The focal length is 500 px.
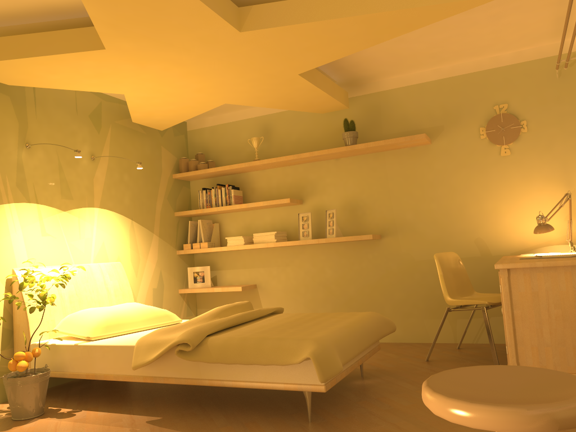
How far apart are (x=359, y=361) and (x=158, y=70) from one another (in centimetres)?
229

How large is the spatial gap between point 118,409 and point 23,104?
7.60ft

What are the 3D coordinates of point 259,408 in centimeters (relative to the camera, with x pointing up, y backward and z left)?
(-109, -282, 16)

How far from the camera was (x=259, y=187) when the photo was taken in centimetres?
513

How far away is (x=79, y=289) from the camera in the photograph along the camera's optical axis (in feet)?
12.6

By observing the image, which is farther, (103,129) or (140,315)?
(103,129)

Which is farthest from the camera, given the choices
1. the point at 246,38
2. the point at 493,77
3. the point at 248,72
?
the point at 493,77

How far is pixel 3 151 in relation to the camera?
11.6 feet

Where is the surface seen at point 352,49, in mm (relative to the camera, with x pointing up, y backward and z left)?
(1085, -3245, -419)

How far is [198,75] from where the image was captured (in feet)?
11.5

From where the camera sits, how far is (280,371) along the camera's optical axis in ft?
8.34

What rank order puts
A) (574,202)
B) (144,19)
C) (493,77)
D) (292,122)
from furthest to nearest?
(292,122) > (493,77) > (574,202) > (144,19)

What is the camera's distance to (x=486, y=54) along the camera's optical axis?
4.16m

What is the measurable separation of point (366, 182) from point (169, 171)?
2.05 metres

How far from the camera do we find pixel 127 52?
3047 mm

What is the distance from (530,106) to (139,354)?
3524mm

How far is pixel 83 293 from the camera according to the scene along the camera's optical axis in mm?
3842

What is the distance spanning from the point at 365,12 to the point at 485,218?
2.20 meters

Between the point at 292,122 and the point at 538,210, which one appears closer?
the point at 538,210

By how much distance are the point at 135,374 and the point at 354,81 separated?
3.12 metres

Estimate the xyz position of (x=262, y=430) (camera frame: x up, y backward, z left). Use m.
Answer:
(-1.06, -2.46, 0.13)

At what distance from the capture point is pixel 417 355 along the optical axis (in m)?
3.90
